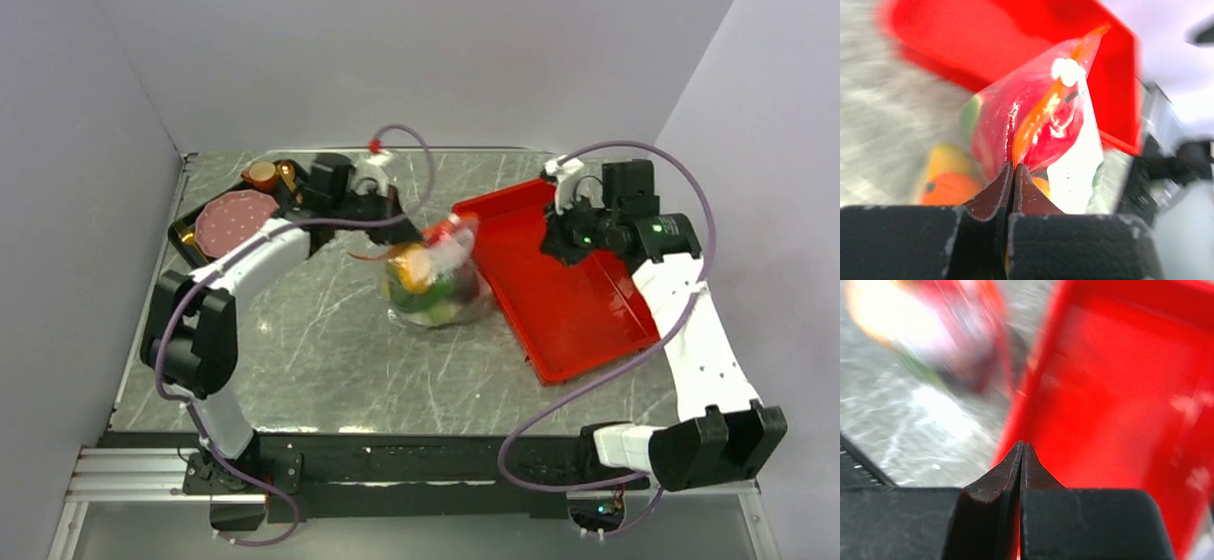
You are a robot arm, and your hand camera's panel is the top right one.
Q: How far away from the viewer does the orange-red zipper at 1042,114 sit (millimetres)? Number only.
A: 157
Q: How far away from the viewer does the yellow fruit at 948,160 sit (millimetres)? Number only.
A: 305
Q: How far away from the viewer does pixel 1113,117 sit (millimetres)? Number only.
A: 484
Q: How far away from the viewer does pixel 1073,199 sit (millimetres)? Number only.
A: 187
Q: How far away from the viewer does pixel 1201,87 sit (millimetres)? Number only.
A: 640
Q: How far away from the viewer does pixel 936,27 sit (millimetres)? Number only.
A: 333
